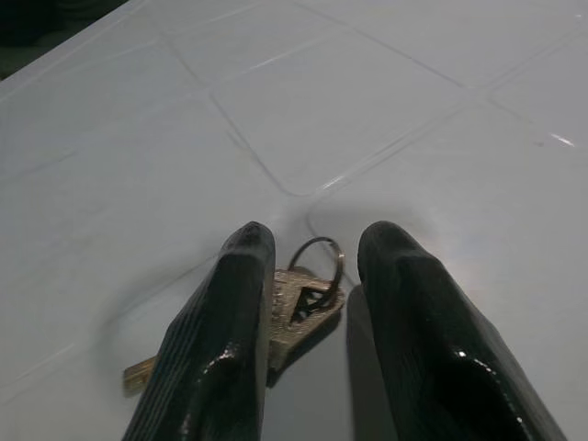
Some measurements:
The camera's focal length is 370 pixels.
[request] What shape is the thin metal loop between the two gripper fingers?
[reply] A round ring
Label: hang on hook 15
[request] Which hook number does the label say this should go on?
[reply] The label says it should go on hook 15.
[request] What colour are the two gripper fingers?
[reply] Black
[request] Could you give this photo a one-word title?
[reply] Key
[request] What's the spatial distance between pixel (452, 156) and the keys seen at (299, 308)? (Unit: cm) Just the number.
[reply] 8.8
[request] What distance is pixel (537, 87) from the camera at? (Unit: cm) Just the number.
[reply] 17.3
